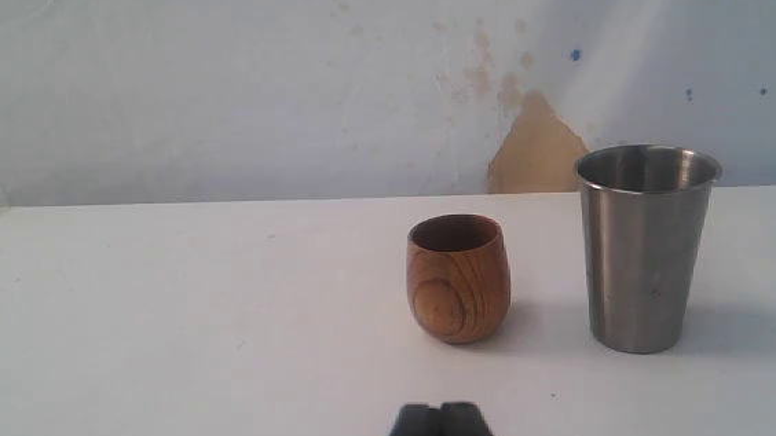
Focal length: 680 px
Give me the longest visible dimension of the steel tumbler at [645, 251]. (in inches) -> 5.4 in
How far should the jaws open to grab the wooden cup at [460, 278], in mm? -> 69 mm
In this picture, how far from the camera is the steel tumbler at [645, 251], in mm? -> 398 mm
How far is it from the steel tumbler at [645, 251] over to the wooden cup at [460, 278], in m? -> 0.113 m
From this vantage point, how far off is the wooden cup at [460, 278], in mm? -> 430 mm
